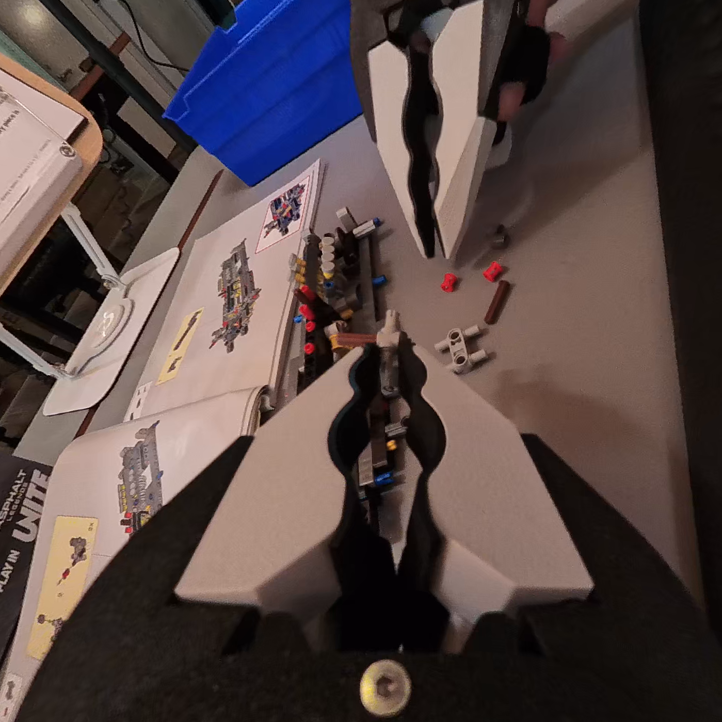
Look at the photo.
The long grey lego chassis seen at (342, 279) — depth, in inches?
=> Maybe 10.9 inches.
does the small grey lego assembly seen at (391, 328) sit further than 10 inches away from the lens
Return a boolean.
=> false
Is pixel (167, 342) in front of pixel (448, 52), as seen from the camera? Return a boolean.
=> false
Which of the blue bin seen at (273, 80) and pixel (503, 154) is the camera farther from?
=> I'd go with the blue bin seen at (273, 80).
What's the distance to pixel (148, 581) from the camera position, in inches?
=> That's 2.6 inches.
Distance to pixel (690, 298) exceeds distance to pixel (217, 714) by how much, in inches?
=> by 3.9 inches
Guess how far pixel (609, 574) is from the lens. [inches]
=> Close to 2.4 inches.
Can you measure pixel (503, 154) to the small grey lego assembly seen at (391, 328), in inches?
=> About 5.8 inches.
